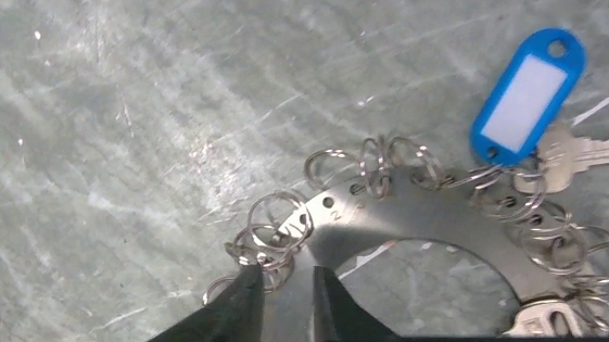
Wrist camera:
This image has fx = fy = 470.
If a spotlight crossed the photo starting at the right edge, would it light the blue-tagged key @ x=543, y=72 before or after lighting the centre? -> before
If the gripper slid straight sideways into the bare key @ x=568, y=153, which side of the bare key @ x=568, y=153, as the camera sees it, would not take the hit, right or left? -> right
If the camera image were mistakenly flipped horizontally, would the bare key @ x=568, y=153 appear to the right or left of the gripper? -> left
